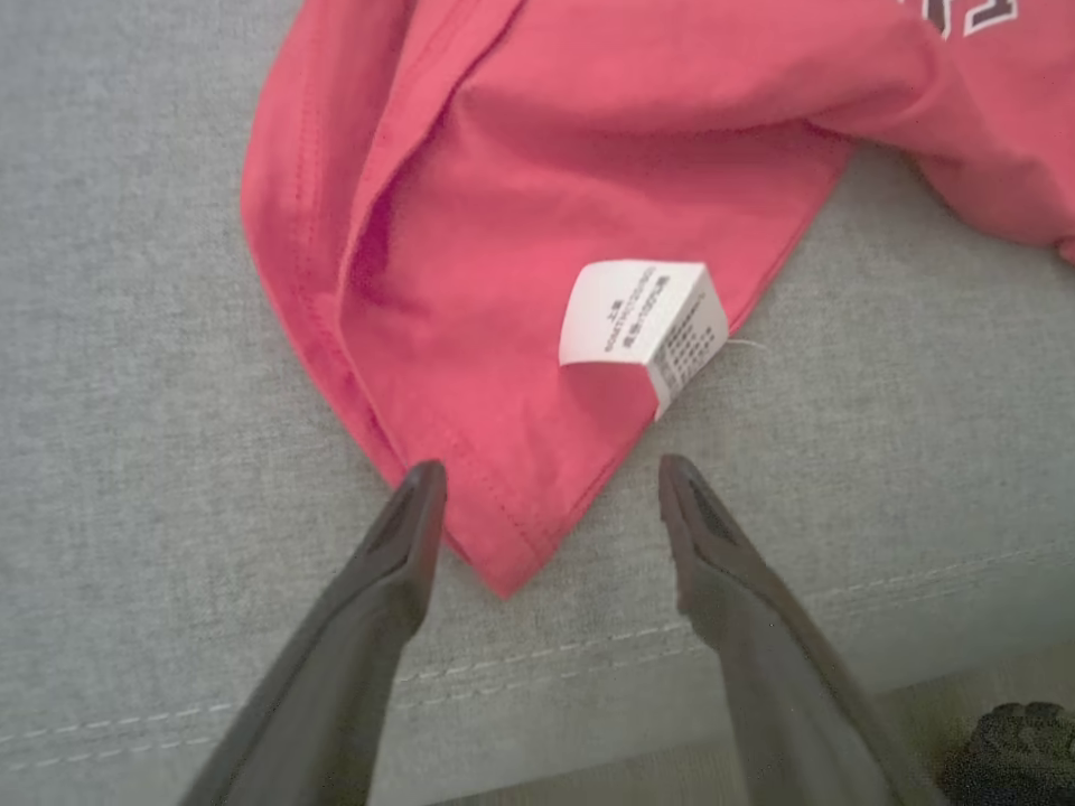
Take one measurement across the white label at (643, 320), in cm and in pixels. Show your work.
Physical size ≈ 3.5 cm
Edges: (576, 283), (710, 358)
Apparent size = √((710 − 576)² + (358 − 283)²) = 154 px
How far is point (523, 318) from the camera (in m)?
0.129
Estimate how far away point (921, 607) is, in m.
0.145
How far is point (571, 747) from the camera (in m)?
0.129
